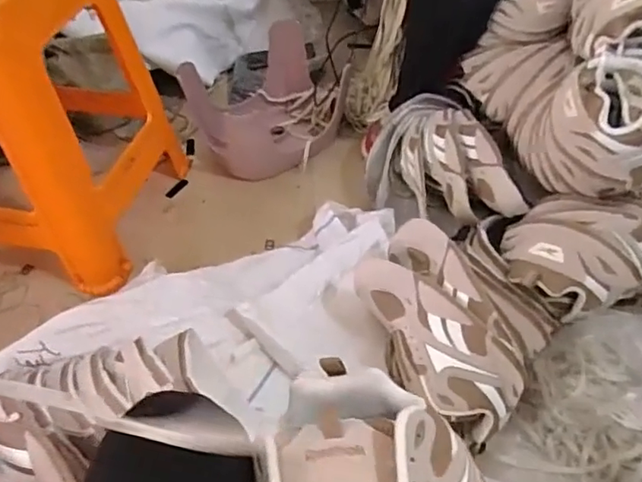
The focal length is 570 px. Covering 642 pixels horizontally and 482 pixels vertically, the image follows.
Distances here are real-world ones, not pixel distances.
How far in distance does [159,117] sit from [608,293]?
2.543 ft

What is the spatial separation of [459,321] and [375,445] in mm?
357

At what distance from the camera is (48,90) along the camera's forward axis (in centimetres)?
79.1

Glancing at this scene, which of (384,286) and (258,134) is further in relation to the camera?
(258,134)

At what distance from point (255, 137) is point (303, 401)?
2.254ft

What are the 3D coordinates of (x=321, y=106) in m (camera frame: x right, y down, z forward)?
(0.001, -0.282, 1.188)

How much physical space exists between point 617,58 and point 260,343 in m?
0.585

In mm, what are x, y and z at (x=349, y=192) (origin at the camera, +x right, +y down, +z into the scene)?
(54, -94, 1105)

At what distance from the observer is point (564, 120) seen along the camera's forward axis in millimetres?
718

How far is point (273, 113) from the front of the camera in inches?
48.10

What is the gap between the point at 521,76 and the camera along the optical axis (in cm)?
87.9

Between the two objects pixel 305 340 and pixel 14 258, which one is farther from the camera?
pixel 14 258

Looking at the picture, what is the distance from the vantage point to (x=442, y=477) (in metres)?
0.356

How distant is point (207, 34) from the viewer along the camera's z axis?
4.357 ft

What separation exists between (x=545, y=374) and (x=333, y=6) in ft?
3.060

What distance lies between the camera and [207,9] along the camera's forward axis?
130.0 cm

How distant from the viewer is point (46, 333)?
72.9cm

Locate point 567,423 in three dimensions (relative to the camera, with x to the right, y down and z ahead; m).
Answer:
(0.312, 0.231, 0.737)

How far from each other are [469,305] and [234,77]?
0.889 metres

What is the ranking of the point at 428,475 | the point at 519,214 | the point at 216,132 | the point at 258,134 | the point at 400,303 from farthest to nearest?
1. the point at 216,132
2. the point at 258,134
3. the point at 519,214
4. the point at 400,303
5. the point at 428,475

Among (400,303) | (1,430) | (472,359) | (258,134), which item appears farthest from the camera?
(258,134)

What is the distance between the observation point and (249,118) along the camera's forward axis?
1.008 meters
